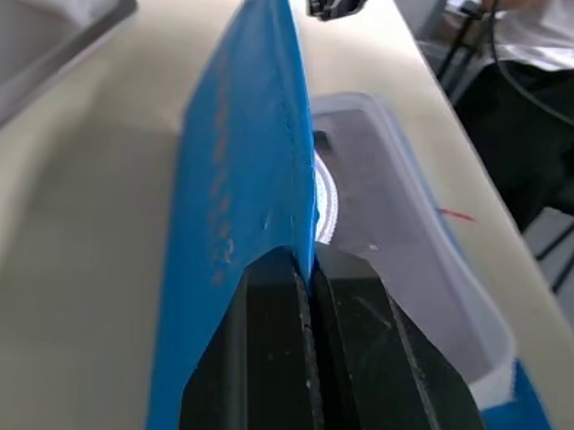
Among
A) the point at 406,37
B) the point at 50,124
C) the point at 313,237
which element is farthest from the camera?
the point at 406,37

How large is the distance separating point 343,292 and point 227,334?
1.6 cm

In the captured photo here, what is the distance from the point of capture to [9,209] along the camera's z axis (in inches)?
7.56

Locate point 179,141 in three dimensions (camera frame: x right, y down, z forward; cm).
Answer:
(-4.7, -3.2, 24.9)

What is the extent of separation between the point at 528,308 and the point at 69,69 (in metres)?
0.222

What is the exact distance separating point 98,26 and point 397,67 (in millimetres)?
248

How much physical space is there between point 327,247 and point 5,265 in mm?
128

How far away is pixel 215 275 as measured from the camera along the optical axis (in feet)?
0.470

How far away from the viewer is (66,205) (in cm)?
20.3

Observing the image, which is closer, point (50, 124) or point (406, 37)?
point (50, 124)

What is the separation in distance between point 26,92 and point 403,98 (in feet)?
0.864

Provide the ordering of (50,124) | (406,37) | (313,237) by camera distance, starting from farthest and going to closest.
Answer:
(406,37) > (50,124) > (313,237)

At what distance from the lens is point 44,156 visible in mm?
220

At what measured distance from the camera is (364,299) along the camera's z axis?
0.246 feet

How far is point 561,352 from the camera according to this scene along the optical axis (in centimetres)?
23.3

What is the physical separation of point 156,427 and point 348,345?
9.5cm

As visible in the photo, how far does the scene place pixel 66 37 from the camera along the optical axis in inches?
11.80

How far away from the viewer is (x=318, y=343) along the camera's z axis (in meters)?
0.073

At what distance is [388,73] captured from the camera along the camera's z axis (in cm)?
43.1

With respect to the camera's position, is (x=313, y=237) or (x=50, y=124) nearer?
(x=313, y=237)

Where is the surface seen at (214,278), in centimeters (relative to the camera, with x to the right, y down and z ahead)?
(-1.8, 1.6, 14.3)

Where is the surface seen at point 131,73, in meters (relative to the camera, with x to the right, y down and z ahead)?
(-0.083, -0.076, 0.298)
